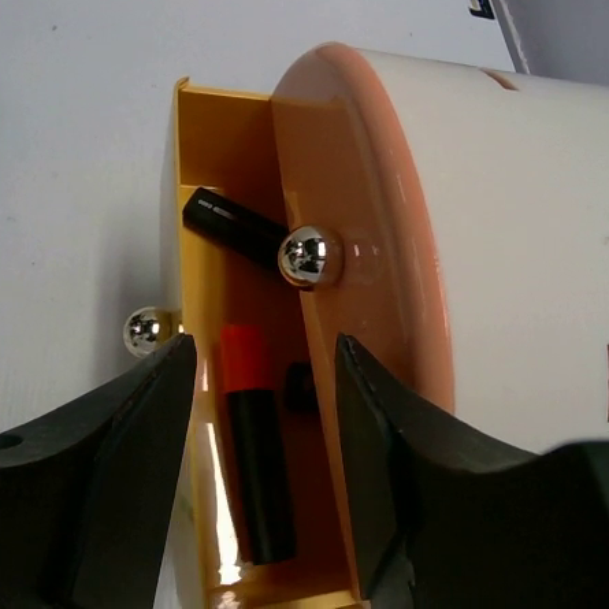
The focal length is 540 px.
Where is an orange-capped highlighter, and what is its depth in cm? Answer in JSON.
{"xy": [248, 377], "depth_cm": 23.7}
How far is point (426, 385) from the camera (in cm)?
13.6
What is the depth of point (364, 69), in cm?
17.6
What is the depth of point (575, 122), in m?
0.18
